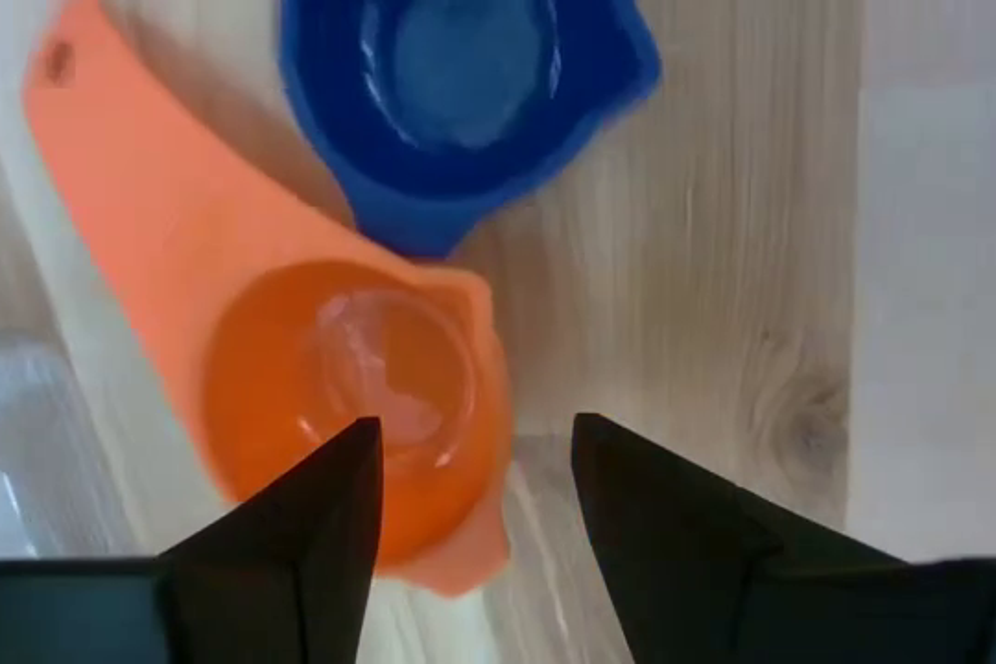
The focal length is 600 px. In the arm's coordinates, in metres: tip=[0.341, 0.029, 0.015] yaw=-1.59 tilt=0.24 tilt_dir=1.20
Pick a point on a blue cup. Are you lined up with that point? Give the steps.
Blue cup: at (454, 93)
Spot straight below the gripper: (484, 418)
Offset right in the image ≈ -0.007 m
Offset up in the image ≈ 0.063 m
Image right, in the arm's axes = (cos(yaw), sin(yaw)) = (cos(-1.59), sin(-1.59)) = (-0.019, -1.000)
Image up, in the arm's axes = (-sin(yaw), cos(yaw)) = (1.000, -0.019)
Move = offset right × image right + offset up × image up = -0.007 × (-0.019, -1.000) + 0.063 × (1.000, -0.019) = (0.063, 0.006) m
Target = tip + move = (0.341, 0.029) + (0.063, 0.006) = (0.404, 0.035) m
Length of the move = √(0.063² + 0.006²) = 0.063 m
Lined up (within 0.02 m)? 0.063 ≥ 0.02, so no
